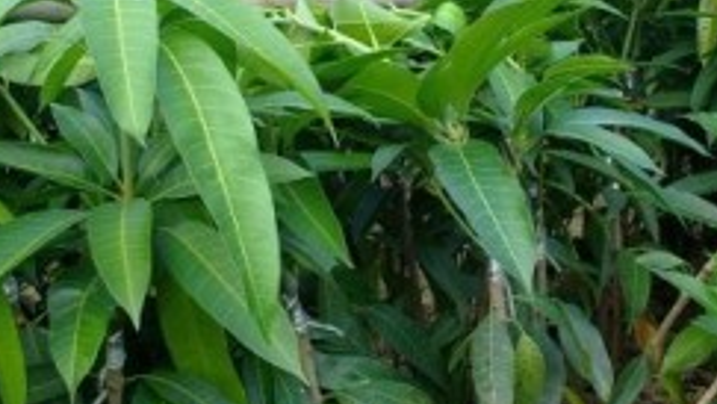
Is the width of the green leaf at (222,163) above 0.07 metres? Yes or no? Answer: no
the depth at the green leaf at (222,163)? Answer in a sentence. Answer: The green leaf at (222,163) is at a depth of 1.22 metres.
